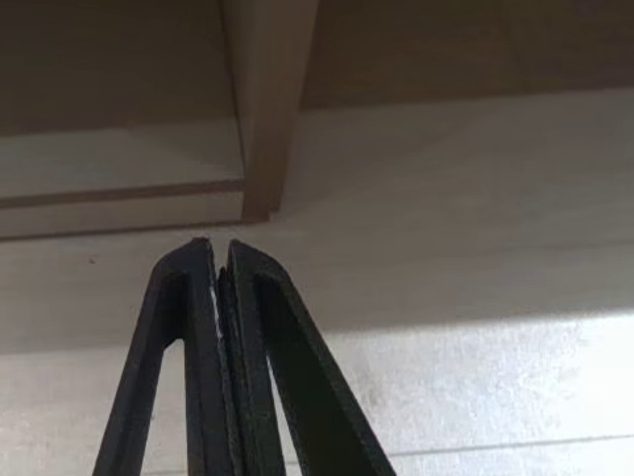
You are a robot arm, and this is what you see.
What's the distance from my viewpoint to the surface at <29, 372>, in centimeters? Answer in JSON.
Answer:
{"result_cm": 75.5}
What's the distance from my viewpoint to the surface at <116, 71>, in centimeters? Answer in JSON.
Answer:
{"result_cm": 85.1}
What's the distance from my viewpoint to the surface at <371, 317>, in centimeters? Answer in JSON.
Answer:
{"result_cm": 83.6}
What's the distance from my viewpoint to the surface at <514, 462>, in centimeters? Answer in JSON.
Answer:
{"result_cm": 78.4}
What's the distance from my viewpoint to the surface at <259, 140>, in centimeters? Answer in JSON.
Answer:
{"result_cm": 76.4}
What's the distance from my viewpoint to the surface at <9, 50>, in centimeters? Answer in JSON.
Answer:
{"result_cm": 84.5}
